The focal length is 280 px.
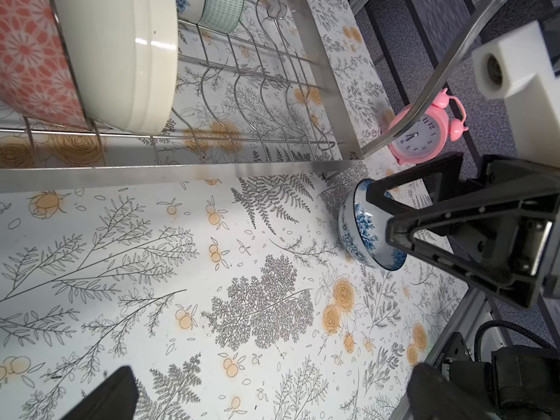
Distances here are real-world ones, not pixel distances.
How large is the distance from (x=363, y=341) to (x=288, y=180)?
21.8 centimetres

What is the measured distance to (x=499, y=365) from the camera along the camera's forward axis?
1.268 feet

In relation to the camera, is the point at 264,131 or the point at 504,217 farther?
the point at 264,131

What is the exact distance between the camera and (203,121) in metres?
0.311

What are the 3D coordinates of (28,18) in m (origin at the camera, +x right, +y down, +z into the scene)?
(-0.108, -0.077, 0.118)

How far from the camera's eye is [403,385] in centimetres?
38.7

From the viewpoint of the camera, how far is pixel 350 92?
1.837 feet

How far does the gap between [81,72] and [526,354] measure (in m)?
0.542

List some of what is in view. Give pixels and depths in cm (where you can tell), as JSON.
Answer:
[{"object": "pink patterned bowl", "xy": [10, 49], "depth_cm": 12.1}, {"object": "blue-and-white bowl", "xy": [364, 237]}, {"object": "pink alarm clock", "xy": [423, 135], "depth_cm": 55.4}, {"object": "cream bowl", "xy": [126, 49], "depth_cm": 14.6}]

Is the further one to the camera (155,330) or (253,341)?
(253,341)

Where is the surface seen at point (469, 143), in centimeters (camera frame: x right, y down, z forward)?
(42.2, -13.8, 64.7)

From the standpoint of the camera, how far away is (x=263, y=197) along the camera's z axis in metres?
0.332

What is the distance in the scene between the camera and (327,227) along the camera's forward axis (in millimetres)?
388

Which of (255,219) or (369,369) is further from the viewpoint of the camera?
(369,369)

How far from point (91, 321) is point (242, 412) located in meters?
0.145

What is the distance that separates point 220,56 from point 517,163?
0.326 metres

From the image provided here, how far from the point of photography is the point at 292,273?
12.79 inches

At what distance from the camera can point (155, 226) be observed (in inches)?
9.53
